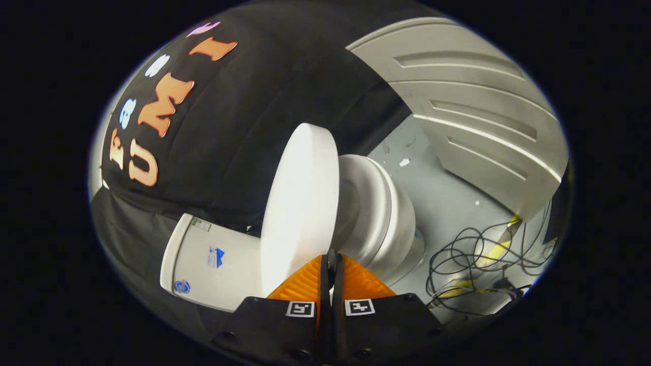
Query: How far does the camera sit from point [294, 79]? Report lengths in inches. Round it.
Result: 26
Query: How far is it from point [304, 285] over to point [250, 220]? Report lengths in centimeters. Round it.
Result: 121
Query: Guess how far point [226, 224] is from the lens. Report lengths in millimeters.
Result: 1060
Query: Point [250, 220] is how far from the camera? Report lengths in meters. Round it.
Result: 1.14
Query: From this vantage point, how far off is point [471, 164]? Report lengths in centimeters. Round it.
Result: 28
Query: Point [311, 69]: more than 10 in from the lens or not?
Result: yep
